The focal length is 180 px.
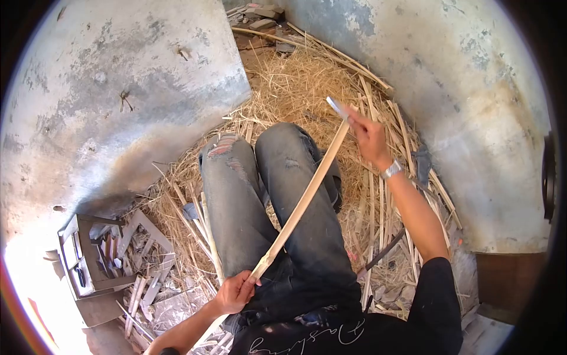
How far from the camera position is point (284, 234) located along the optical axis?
13.91 inches

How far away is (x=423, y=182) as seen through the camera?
68.8cm

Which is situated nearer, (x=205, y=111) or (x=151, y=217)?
(x=205, y=111)

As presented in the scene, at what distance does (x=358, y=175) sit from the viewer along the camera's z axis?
785mm

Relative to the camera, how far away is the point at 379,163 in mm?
357

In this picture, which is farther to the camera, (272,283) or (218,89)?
(218,89)

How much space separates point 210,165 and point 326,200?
24.4cm

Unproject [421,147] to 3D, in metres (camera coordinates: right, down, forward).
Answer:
(0.777, -0.162, 0.747)

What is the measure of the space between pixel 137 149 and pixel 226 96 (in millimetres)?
479

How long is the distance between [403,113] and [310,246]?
2.958ft

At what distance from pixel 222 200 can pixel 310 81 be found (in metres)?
0.807

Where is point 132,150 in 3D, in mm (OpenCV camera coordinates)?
(-652, -122, 623)

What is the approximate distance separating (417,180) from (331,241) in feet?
2.226

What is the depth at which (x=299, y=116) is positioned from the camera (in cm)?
87.2

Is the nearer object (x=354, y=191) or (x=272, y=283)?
(x=272, y=283)

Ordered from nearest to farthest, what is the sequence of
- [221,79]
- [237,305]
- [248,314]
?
1. [237,305]
2. [248,314]
3. [221,79]

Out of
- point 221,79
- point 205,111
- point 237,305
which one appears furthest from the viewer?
point 205,111

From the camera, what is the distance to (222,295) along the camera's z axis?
32.0 cm

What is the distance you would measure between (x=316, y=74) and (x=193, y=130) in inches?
27.37

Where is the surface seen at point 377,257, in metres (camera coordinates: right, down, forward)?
(0.472, 0.375, 0.705)

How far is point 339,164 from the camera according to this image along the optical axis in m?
0.815

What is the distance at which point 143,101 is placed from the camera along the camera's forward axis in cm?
48.2

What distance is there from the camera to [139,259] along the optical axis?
77.0 centimetres
